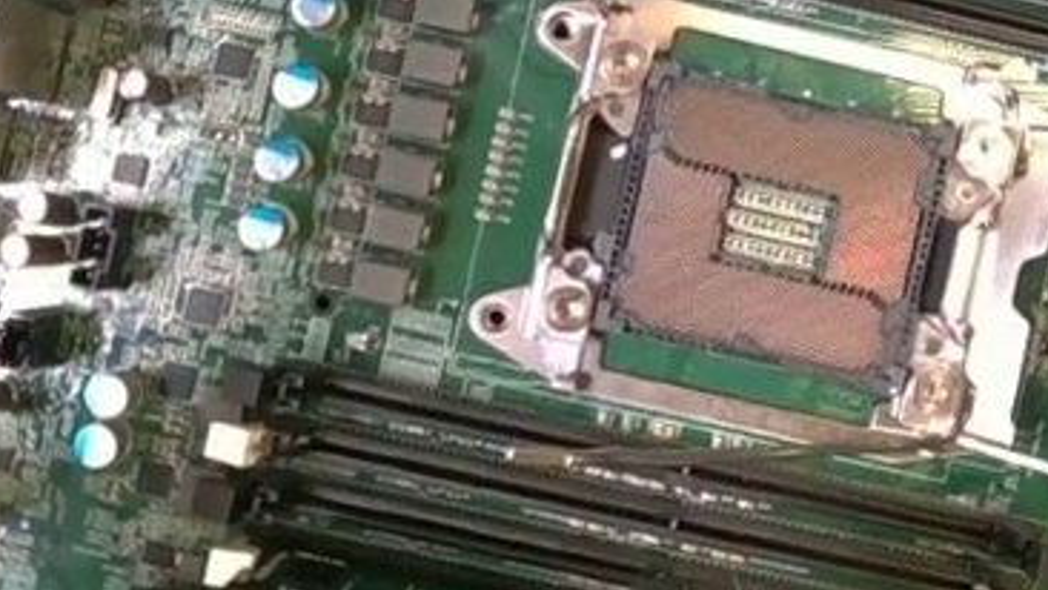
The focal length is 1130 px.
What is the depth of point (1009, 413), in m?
0.20
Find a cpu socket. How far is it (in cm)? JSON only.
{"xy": [737, 221], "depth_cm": 21.3}
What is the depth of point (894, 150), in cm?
21.3
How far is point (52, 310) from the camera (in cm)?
20.9
